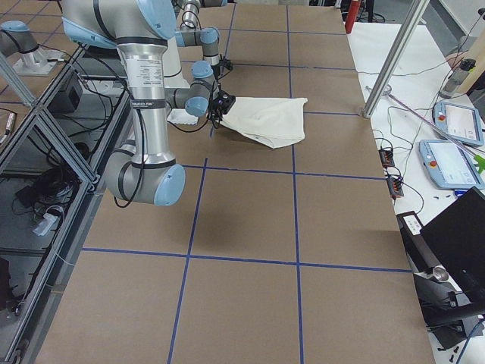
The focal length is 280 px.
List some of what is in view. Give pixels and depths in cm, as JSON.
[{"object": "aluminium frame post", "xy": [415, 14], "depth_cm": 102.4}, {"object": "red fire extinguisher", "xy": [350, 22], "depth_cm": 206.6}]
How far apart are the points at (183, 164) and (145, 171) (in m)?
0.553
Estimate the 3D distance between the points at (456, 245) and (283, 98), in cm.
100.6
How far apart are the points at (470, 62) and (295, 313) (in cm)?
166.2
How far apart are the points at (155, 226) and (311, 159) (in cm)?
73.3
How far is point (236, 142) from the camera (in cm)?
134.2
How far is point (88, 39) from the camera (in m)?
0.646
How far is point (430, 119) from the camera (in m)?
1.578
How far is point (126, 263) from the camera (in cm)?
100.4
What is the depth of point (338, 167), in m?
1.262
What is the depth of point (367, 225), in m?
1.092
